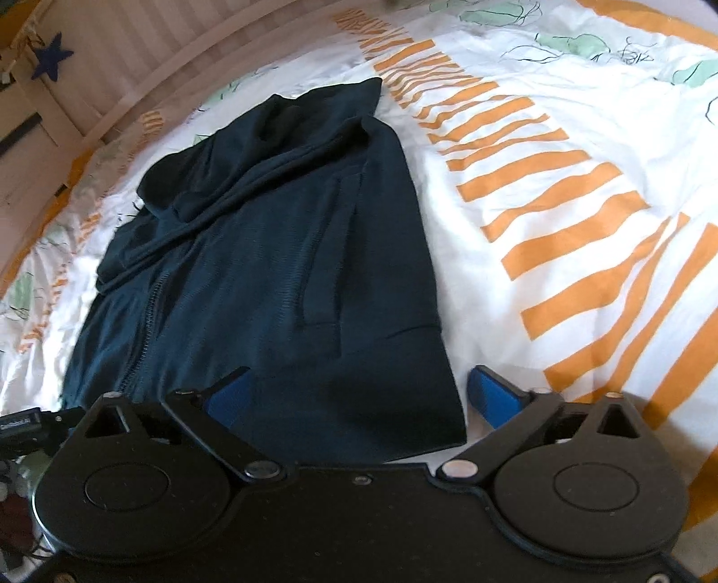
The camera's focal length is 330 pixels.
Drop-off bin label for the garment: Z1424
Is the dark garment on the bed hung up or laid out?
It's laid out on the bed.
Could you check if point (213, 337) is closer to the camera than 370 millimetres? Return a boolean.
true
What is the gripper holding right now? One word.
Nothing
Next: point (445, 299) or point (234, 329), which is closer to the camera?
I'd say point (445, 299).
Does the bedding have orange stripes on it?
Yes, there are orange stripes on the white bedding.
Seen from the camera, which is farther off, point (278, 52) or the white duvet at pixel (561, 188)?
My answer is point (278, 52).
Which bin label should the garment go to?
The garment should go to bin Z1424.
